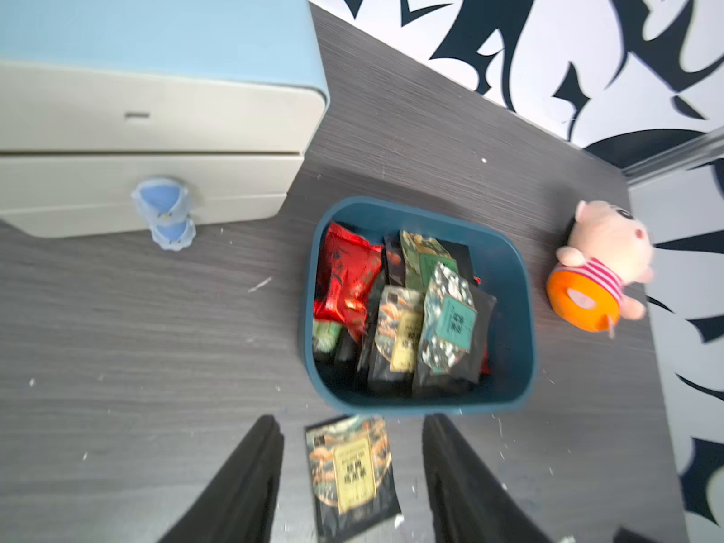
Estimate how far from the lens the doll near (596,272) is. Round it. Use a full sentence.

The camera's distance to the doll near (596,272) comes out to 0.41 m.

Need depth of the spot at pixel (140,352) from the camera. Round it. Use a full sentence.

The spot at pixel (140,352) has a depth from the camera of 0.22 m.

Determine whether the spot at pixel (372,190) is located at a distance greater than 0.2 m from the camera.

yes

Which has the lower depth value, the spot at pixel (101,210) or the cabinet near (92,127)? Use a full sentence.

Comparing the spot at pixel (101,210) with the cabinet near (92,127), the nearer to the camera is the cabinet near (92,127).

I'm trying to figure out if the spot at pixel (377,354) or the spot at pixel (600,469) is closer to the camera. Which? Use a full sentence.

The spot at pixel (377,354) and the spot at pixel (600,469) differ in depth, and the closer of them is the spot at pixel (377,354).

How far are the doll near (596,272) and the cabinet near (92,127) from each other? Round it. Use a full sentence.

The 3D distance between the doll near (596,272) and the cabinet near (92,127) comes to 0.51 m.

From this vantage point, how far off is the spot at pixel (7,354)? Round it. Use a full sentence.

The depth at the spot at pixel (7,354) is 0.19 m.

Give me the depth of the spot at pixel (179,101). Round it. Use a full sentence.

From where the picture was taken, the spot at pixel (179,101) is about 0.13 m away.

